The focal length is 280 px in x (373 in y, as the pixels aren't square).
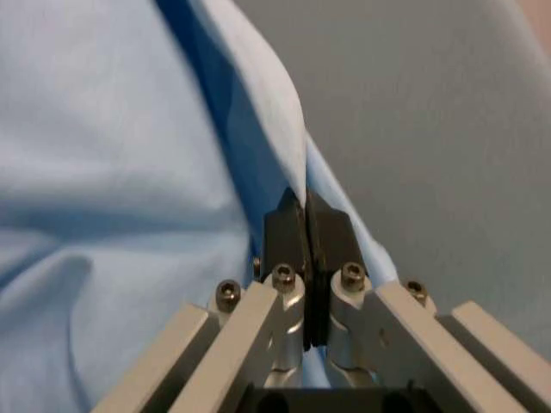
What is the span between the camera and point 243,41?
0.135m

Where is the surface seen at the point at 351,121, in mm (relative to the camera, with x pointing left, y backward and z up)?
(-126, -447, 103)

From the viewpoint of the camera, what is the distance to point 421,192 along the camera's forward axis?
1.458ft

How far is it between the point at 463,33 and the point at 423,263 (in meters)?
0.265

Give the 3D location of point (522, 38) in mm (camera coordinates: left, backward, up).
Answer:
(-345, -385, 176)

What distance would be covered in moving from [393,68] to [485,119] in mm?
141

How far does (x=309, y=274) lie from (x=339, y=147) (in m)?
0.386

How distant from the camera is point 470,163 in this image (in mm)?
418

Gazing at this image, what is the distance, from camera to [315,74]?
1.460 ft

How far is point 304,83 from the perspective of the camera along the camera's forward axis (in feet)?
1.483

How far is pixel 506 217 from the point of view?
16.57 inches

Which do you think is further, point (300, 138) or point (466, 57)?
point (466, 57)

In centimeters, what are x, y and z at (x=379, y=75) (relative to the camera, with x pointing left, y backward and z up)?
(-16.1, -42.2, 15.1)

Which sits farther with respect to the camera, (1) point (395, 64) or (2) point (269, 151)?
(1) point (395, 64)

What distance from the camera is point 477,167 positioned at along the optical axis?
41.6 centimetres

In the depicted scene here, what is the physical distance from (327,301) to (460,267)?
46.1 cm

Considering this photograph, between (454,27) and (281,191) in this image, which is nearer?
(281,191)

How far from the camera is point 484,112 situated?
0.399 metres

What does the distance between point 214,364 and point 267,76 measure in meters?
0.103

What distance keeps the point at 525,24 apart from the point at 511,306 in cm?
31.4

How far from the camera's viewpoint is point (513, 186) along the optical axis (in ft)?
1.343
